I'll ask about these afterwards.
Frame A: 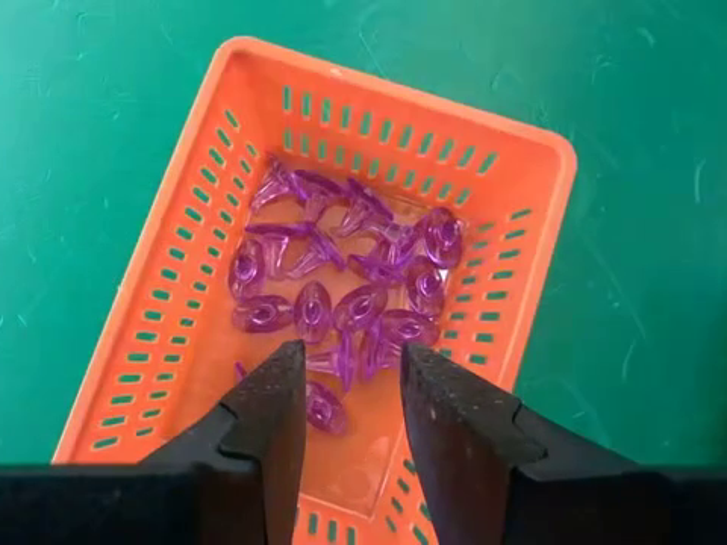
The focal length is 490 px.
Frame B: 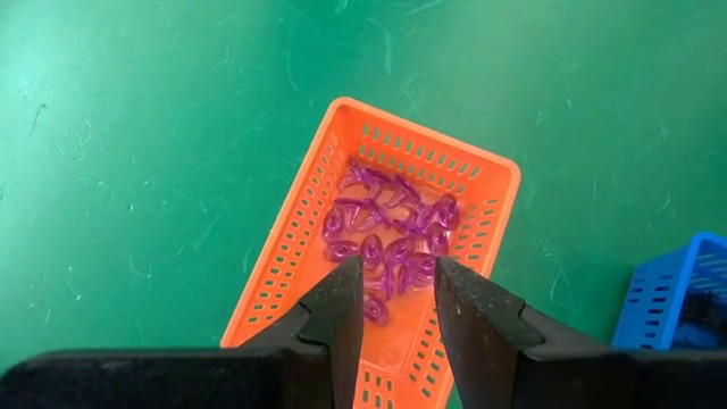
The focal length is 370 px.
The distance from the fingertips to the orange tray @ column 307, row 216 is 0.123 metres.
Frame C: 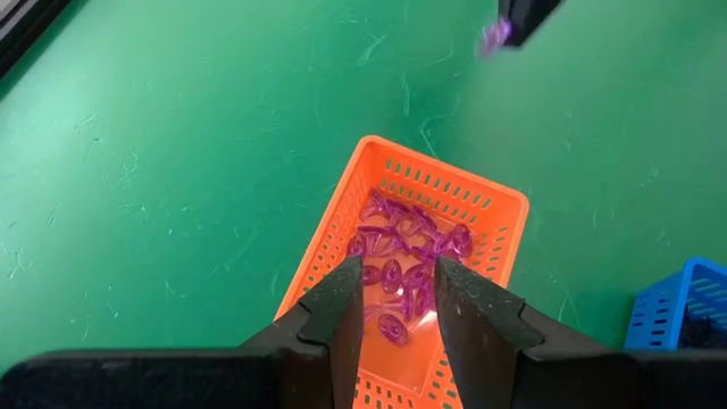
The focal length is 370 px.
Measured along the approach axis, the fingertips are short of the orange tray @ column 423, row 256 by 0.144 metres.
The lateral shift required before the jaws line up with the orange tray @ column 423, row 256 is 0.030 metres right.
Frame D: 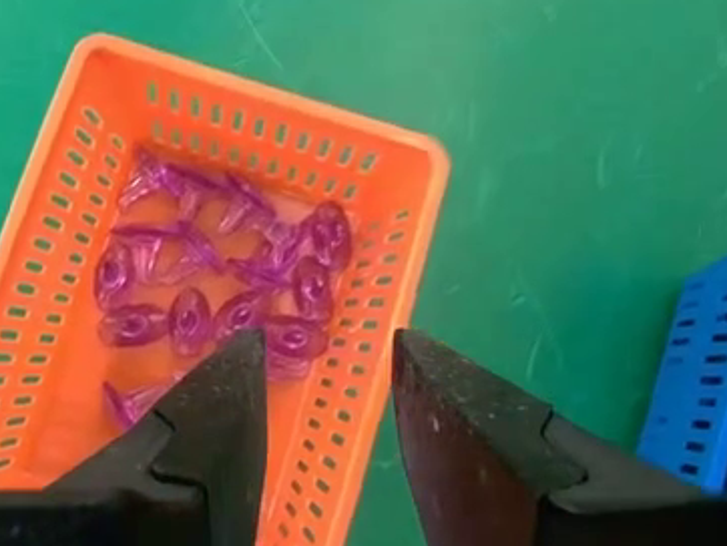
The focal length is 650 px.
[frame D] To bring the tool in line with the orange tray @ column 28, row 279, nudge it left.
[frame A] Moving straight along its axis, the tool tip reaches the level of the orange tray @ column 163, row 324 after 0.051 metres.
